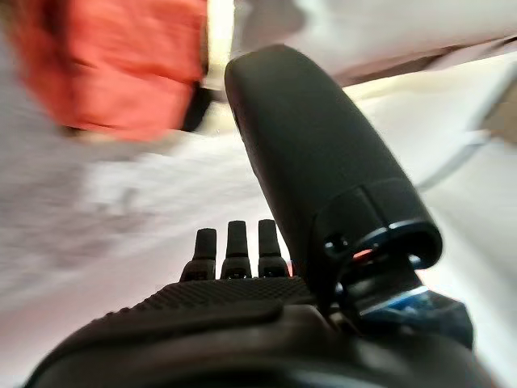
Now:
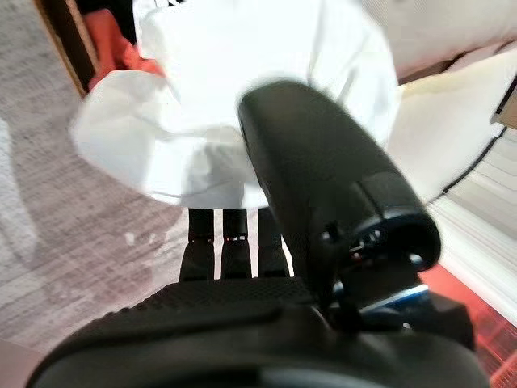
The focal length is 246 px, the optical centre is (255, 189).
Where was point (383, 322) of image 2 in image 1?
on the gripper
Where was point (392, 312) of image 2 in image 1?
on the gripper
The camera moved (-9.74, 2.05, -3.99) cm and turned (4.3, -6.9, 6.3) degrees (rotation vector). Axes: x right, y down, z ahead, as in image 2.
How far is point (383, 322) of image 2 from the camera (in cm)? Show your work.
Match in image 1: it moves with the camera, so can't triangulate
Depth ≈ 4.8 cm
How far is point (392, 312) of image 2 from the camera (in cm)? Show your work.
Match in image 1: it moves with the camera, so can't triangulate
Depth ≈ 4.8 cm
